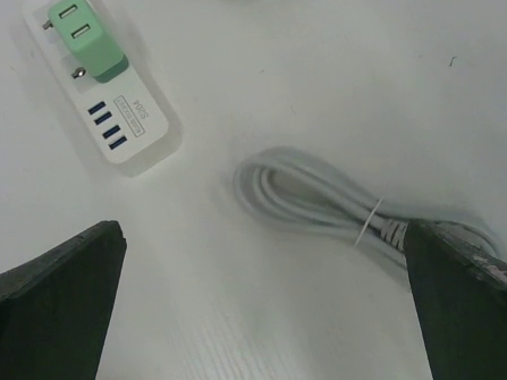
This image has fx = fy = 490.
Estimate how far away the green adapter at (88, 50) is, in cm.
30.2
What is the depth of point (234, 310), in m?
0.321
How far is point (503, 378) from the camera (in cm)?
8.8
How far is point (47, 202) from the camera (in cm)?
35.1
